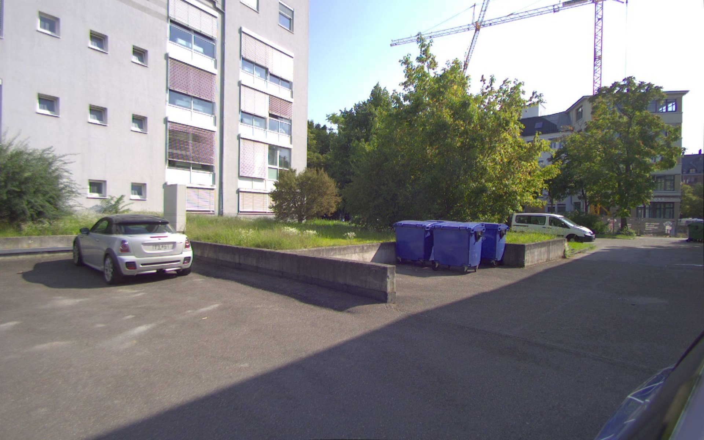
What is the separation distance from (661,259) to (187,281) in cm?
1727

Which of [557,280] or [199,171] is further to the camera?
[199,171]

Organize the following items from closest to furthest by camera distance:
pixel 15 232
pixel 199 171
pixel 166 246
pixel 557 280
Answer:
pixel 166 246
pixel 557 280
pixel 15 232
pixel 199 171

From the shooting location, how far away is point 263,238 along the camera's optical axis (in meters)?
9.07

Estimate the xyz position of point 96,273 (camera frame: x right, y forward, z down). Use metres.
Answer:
(-5.79, 8.41, 1.29)

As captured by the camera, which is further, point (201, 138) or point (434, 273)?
point (201, 138)

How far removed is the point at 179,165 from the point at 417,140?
44.1 feet

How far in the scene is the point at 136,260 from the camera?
7398 mm

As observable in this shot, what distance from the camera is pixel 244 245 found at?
8.96 m

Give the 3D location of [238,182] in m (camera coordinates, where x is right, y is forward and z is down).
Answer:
(-6.46, 21.68, -1.94)

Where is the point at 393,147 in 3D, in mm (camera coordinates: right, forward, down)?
(2138, 16627, -2978)

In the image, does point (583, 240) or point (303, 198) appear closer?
point (303, 198)

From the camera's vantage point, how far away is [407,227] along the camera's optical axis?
11.0m

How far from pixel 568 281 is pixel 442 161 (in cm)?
780

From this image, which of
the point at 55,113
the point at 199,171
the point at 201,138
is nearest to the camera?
the point at 55,113

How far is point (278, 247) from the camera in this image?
8759 millimetres

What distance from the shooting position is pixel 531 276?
9.48 m

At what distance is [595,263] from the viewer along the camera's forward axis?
12.5 meters

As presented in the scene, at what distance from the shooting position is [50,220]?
1051cm

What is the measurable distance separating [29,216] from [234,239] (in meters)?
5.41

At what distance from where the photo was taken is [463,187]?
14.1 meters

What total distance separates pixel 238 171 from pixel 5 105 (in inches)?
409

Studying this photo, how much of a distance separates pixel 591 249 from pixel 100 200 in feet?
77.3
